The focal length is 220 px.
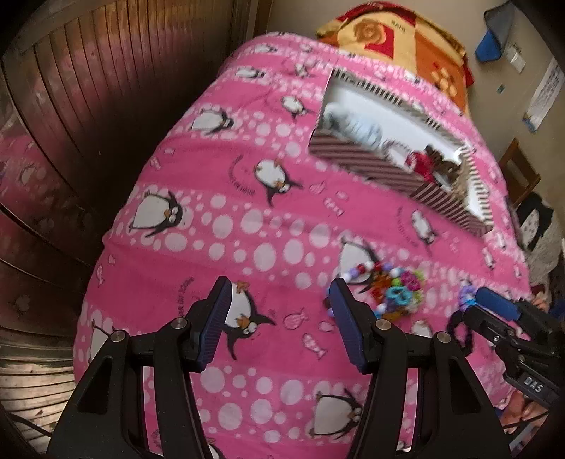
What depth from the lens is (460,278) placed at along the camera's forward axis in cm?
21.2

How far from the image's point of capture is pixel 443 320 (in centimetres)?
18.3

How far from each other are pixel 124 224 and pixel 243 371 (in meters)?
0.162

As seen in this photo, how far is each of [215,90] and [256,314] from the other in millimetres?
292

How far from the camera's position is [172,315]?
14.2 centimetres

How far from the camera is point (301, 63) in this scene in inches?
13.30

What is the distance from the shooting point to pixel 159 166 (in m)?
0.196

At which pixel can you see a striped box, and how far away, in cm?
(357,155), 21.9 cm

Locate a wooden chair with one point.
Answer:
(523, 177)

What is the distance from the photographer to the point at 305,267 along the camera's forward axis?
0.181m

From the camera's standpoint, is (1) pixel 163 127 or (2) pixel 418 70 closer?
(1) pixel 163 127

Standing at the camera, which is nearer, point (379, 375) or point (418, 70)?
point (379, 375)

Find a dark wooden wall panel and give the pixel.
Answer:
[106,106]

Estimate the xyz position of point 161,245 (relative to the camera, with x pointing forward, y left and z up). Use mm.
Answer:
(161, 97, -12)

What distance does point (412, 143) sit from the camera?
0.306m

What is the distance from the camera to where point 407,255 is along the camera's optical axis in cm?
20.6

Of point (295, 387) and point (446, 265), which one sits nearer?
point (295, 387)

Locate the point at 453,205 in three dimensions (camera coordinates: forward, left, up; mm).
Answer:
(221, -233, 34)

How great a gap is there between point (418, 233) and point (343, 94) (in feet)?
0.889

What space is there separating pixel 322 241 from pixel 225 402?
6.32 inches
